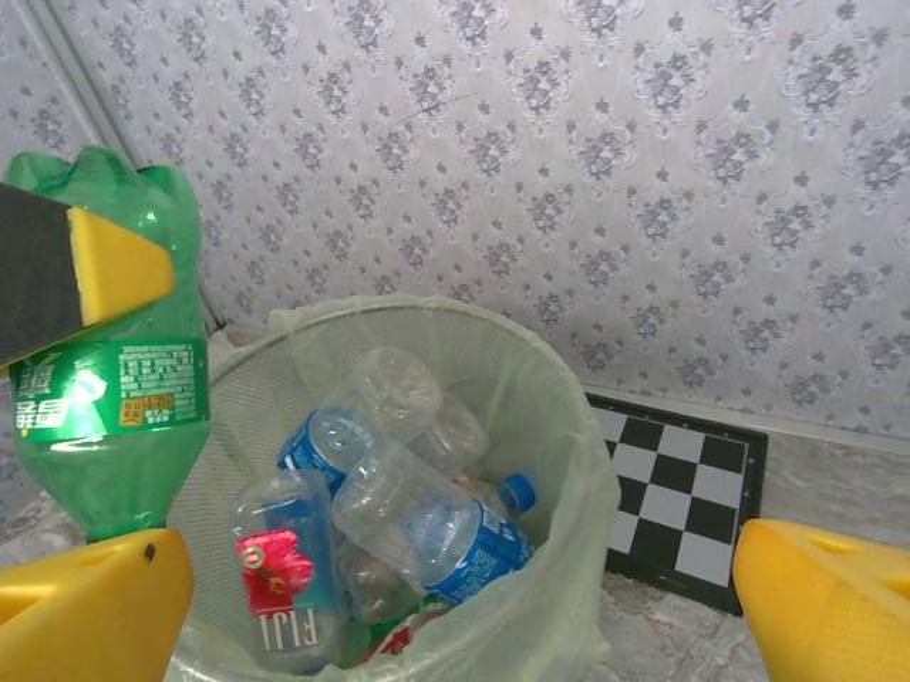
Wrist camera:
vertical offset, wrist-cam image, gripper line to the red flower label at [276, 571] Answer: 18.5 centimeters down
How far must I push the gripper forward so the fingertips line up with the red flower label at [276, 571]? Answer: 16.3 centimeters
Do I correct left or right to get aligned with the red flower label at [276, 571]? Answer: Left
